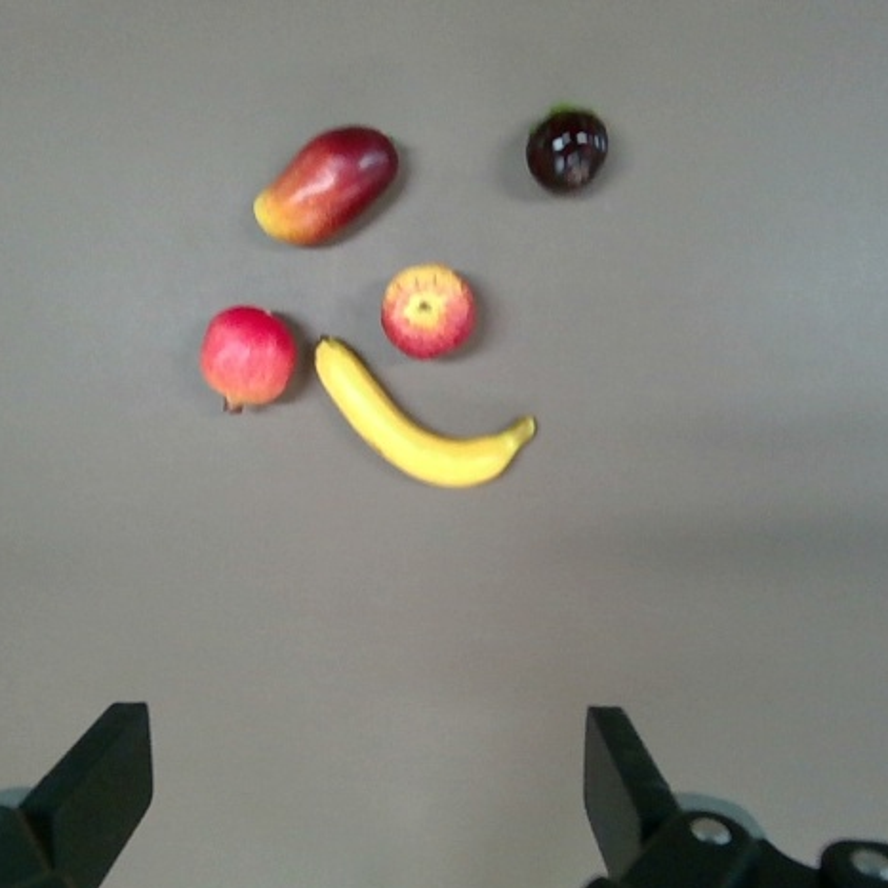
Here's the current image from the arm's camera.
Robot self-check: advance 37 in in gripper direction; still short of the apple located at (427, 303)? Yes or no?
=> no
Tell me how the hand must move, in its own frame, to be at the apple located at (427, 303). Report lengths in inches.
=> In the end effector's own frame, reaching the apple located at (427, 303) takes a move of 0.8 in to the right, 5.9 in up and 16.1 in forward.
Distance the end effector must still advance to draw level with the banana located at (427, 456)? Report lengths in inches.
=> 17.4 in in the pointing direction.
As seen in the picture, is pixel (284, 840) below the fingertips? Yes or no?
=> Yes.
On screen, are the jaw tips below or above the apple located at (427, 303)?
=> In the photo, the jaw tips are below the apple located at (427, 303).
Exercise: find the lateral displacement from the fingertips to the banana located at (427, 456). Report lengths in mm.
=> 21 mm to the right to line up with the banana located at (427, 456).
